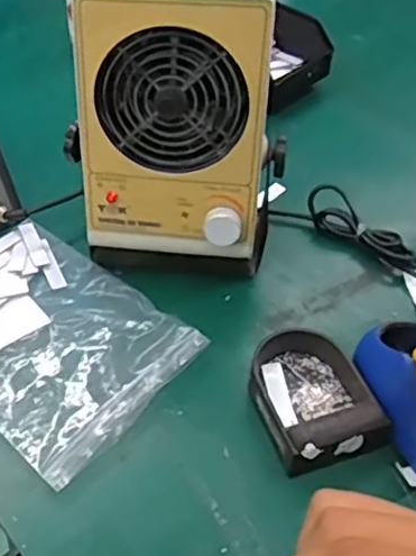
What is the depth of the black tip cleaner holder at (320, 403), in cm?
51.4
